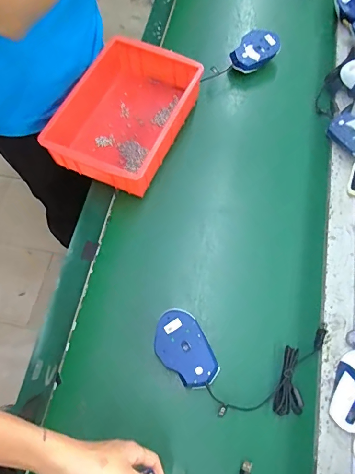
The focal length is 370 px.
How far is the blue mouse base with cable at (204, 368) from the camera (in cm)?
55.9
